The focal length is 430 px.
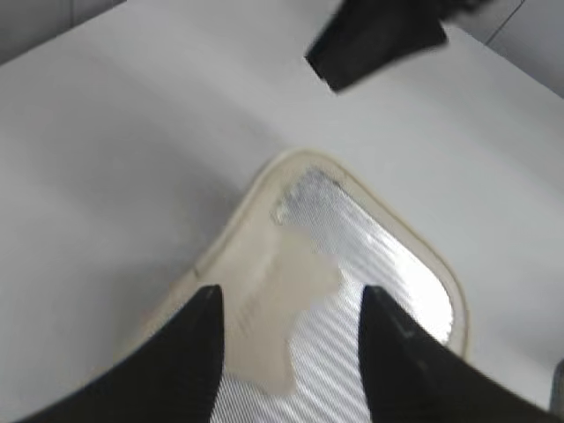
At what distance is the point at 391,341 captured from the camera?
9.0cm

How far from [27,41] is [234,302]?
0.370m

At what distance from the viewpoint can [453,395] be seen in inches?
2.74

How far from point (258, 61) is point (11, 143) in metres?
0.258

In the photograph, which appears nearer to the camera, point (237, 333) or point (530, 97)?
point (237, 333)

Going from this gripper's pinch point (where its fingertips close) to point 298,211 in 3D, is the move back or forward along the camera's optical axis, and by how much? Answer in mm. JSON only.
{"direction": "forward", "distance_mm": 119}

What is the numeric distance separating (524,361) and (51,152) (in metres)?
0.445

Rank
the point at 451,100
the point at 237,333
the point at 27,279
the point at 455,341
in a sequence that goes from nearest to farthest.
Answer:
the point at 237,333
the point at 455,341
the point at 27,279
the point at 451,100

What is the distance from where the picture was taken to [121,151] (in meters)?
0.369

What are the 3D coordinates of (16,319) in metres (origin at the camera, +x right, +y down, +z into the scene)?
(-0.171, 0.079, 0.282)

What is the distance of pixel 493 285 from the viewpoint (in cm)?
42.8

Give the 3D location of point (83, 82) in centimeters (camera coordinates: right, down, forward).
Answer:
(-17.9, -10.3, 39.4)

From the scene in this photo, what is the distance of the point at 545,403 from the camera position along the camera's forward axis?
0.378 metres

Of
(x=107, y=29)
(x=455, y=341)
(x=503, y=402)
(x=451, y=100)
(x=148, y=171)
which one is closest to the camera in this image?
(x=503, y=402)

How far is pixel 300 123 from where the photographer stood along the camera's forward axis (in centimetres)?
45.6

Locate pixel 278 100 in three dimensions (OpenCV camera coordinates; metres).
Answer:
(-0.004, -0.104, 0.463)

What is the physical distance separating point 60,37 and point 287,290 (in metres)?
0.349

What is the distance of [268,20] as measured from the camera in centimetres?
52.6

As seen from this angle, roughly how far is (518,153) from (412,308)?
412 mm

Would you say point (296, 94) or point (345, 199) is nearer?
point (345, 199)

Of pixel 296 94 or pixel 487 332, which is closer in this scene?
pixel 487 332

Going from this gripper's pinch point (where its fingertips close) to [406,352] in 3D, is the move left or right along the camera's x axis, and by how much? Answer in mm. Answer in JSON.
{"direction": "right", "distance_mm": 22}

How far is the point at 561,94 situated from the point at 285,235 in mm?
668

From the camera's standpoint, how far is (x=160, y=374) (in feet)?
0.245

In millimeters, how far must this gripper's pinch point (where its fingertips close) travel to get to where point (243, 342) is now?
82

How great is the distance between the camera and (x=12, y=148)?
341 millimetres

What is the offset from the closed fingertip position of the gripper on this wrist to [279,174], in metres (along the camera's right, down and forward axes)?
(-0.004, -0.045, 0.124)
